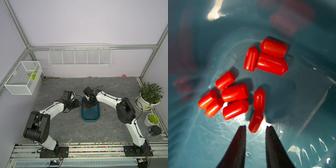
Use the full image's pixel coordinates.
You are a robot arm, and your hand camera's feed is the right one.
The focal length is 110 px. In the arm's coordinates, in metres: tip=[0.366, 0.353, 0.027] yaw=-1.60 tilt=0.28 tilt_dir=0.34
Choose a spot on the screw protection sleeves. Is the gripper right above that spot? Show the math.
Screw protection sleeves: pixel (234, 94)
Going straight down, the gripper lands at: (255, 132)
Error right in the picture ≈ -0.017 m
Error up in the picture ≈ 0.033 m
Picture right, in the arm's axes = (cos(yaw), sin(yaw)) = (cos(-1.60), sin(-1.60)) = (-0.029, -1.000)
Picture up, in the arm's axes = (-sin(yaw), cos(yaw)) = (1.000, -0.029)
Move = error right × picture right + error up × picture up = -0.017 × (-0.029, -1.000) + 0.033 × (1.000, -0.029) = (0.033, 0.016) m
Target = tip + move = (0.366, 0.353) + (0.033, 0.016) = (0.399, 0.369) m
Distance to move = √(0.033² + 0.016²) = 0.037 m
Lined up (within 0.02 m)? 0.037 ≥ 0.02, so no
